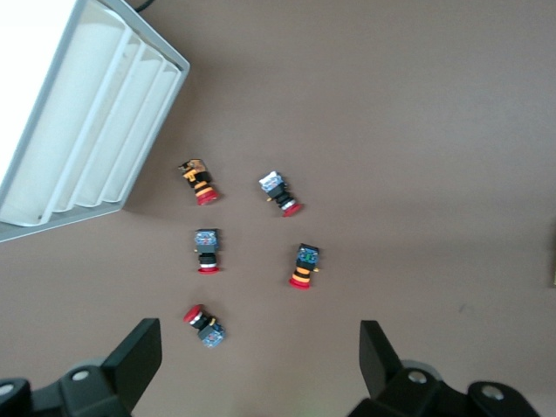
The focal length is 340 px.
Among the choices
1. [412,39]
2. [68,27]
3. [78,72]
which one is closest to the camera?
[68,27]

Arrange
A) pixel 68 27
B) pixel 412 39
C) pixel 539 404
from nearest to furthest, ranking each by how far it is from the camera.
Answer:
pixel 68 27 → pixel 412 39 → pixel 539 404

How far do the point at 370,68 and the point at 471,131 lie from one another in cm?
20.5

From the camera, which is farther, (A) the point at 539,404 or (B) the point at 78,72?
(A) the point at 539,404

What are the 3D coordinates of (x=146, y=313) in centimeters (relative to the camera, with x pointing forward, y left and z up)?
(64.4, 25.2, -20.0)

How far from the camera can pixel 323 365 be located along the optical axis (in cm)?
64.1

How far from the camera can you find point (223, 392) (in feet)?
2.16

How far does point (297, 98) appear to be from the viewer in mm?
580

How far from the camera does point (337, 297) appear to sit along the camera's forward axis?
0.62 m

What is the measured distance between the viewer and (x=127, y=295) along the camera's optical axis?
0.64 meters

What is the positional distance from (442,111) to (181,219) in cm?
49.4

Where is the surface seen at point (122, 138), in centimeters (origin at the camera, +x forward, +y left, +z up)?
(50.5, 23.1, 10.4)

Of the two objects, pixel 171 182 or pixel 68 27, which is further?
pixel 171 182

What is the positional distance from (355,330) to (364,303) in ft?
0.18

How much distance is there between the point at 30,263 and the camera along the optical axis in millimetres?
642

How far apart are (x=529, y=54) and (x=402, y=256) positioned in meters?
0.39

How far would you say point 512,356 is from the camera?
62.2 centimetres

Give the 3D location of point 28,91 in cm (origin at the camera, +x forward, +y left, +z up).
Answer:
(31.4, 23.1, 10.8)

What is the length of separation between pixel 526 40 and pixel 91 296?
0.89 metres

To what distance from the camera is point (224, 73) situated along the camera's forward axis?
0.58 metres

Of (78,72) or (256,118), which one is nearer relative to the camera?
(78,72)

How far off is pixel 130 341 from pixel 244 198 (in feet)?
1.58

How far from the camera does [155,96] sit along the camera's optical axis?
1.759 feet
